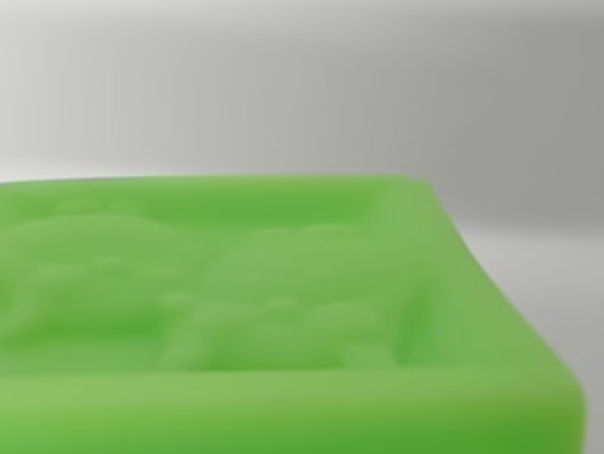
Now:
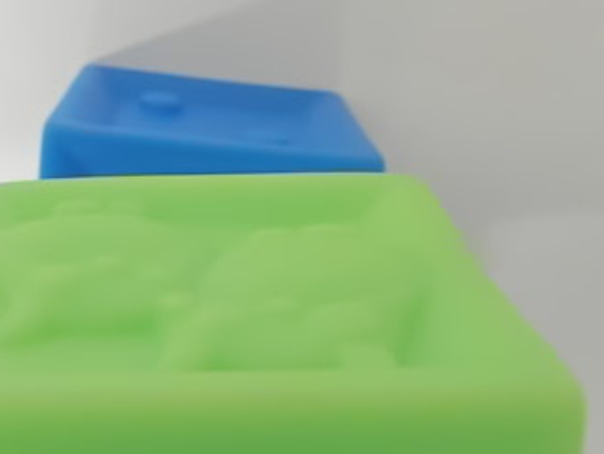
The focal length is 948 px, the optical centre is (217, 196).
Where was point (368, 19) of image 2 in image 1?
out of view
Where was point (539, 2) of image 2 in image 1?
out of view
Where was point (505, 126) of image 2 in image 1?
out of view
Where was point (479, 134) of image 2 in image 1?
out of view
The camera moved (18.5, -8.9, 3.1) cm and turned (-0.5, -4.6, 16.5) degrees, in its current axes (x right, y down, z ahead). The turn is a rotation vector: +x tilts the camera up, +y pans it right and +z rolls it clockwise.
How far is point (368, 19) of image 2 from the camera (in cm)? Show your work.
Same point in image 1: out of view, so can't triangulate
Depth ≈ 19.0 cm
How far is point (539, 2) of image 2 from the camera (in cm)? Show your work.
Same point in image 1: out of view, so can't triangulate
Depth ≈ 18.9 cm
